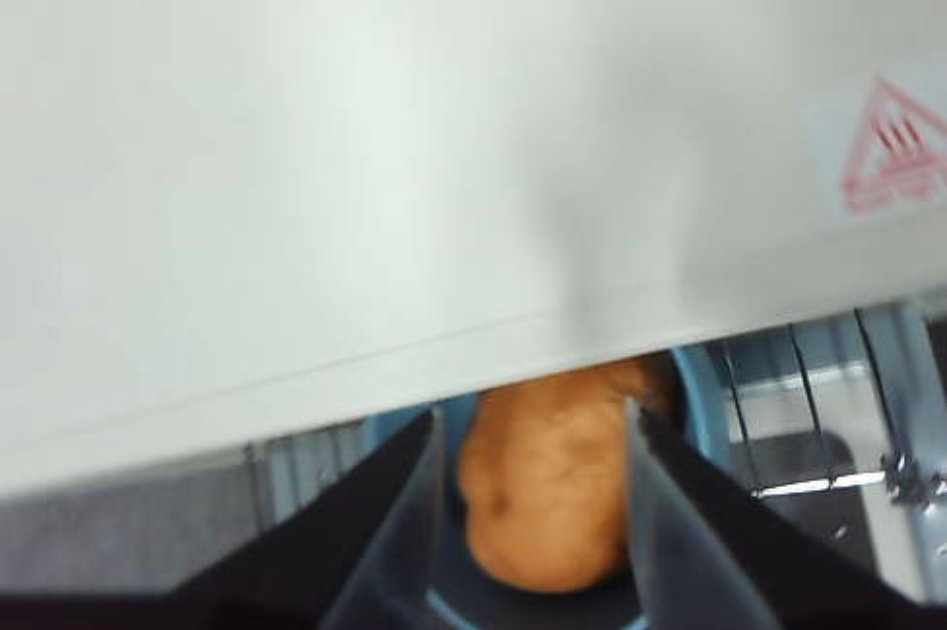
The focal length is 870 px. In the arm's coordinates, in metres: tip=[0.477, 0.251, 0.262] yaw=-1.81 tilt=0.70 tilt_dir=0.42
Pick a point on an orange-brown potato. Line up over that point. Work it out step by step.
Orange-brown potato: pixel (544, 497)
Spot straight below the gripper: (798, 420)
Error right in the image ~ -0.052 m
Error up in the image ~ -0.022 m
Image right, in the arm's axes = (cos(yaw), sin(yaw)) = (cos(-1.81), sin(-1.81)) = (-0.237, -0.972)
Image up, in the arm's axes = (-sin(yaw), cos(yaw)) = (0.972, -0.237)
Move = error right * image right + error up * image up = -0.052 * (-0.237, -0.972) + (-0.022) * (0.972, -0.237) = (-0.009, 0.056) m
Goal = tip + move = (0.477, 0.251) + (-0.009, 0.056) = (0.468, 0.307) m
Length of the move = sqrt((-0.009)**2 + 0.056**2) = 0.057 m
Lined up to begin with (within 0.02 m)? 0.057 >= 0.02, so no
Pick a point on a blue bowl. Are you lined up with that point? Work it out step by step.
Blue bowl: pixel (528, 629)
Spot straight below the gripper: (798, 420)
Error right in the image ~ -0.060 m
Error up in the image ~ -0.059 m
Image right, in the arm's axes = (cos(yaw), sin(yaw)) = (cos(-1.81), sin(-1.81)) = (-0.237, -0.972)
Image up, in the arm's axes = (-sin(yaw), cos(yaw)) = (0.972, -0.237)
Move = error right * image right + error up * image up = -0.060 * (-0.237, -0.972) + (-0.059) * (0.972, -0.237) = (-0.043, 0.072) m
Goal = tip + move = (0.477, 0.251) + (-0.043, 0.072) = (0.434, 0.323) m
Length of the move = sqrt((-0.043)**2 + 0.072**2) = 0.084 m
Lined up (within 0.02 m)? 0.084 >= 0.02, so no
